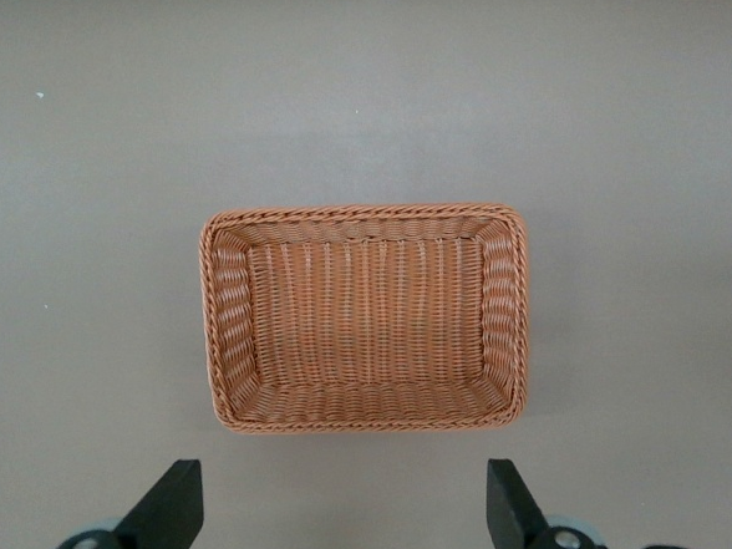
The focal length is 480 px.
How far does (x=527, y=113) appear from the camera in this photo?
543mm

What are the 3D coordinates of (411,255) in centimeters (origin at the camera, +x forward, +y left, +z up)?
(56.0, -5.3, 2.1)

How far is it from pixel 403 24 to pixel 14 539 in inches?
31.24

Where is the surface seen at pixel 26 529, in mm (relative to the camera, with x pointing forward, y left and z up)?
(615, 435, -328)

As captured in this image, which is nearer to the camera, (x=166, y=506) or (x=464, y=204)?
(x=166, y=506)

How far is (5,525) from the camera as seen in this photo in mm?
615

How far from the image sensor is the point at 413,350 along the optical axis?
574mm

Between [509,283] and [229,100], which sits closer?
[509,283]

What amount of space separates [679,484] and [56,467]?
0.785m

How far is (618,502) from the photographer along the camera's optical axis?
23.28 inches

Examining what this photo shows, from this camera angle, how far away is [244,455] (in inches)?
23.46

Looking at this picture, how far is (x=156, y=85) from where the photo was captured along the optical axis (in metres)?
0.550

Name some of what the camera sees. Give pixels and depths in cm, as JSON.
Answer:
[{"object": "brown basket", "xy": [212, 345], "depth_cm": 51.5}]

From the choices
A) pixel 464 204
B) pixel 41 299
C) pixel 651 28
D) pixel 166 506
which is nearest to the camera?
pixel 166 506

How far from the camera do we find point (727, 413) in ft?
1.889

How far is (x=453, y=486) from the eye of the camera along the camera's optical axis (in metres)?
0.594

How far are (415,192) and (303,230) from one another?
0.136m

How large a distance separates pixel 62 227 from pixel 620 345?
2.222 feet
